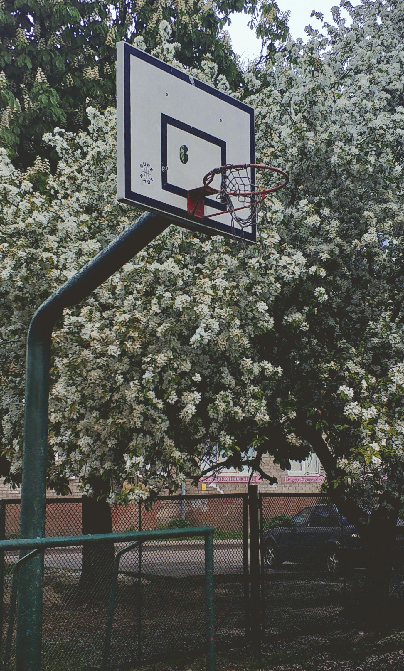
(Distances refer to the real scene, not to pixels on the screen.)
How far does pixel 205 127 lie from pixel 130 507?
4.61 metres

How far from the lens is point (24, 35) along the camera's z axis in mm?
15184

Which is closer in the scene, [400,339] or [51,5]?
[400,339]

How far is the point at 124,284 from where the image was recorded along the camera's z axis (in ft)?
29.8

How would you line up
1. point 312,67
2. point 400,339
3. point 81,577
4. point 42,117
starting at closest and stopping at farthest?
point 81,577
point 400,339
point 312,67
point 42,117

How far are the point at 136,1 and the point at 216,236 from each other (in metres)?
9.02

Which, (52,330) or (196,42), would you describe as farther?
(196,42)

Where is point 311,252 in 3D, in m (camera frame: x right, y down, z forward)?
(1.29, -0.97, 9.81)

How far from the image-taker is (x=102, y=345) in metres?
8.78

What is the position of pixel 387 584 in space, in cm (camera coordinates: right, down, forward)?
(247, 331, 1107)

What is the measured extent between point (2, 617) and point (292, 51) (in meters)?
8.74

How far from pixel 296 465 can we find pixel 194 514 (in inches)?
1026

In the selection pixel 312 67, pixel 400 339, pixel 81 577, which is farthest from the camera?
pixel 312 67

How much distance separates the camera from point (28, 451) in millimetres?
6887

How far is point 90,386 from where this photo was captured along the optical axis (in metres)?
8.84

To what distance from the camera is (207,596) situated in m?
7.10

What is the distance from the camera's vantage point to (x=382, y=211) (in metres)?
9.97

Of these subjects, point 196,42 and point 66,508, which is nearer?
point 66,508

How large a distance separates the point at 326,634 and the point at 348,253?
492 centimetres

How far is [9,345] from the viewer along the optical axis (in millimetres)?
10111

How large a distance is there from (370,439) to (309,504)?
236 centimetres

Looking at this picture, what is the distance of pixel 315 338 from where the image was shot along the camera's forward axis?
1027 cm

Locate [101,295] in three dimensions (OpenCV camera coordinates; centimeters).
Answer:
(-111, -44, 924)
